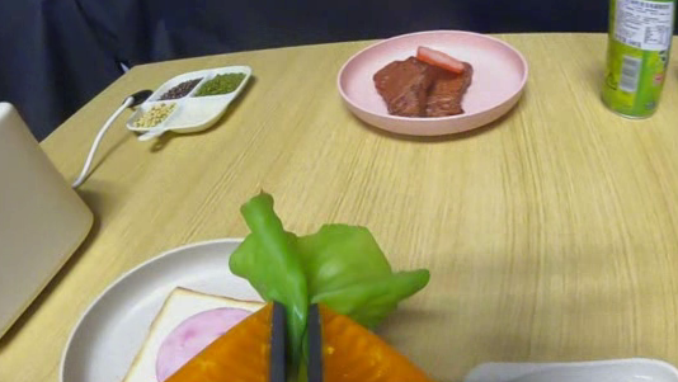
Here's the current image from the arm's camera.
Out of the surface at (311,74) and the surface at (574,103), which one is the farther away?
the surface at (311,74)
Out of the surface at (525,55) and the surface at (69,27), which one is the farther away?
the surface at (69,27)
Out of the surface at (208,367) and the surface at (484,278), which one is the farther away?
the surface at (484,278)
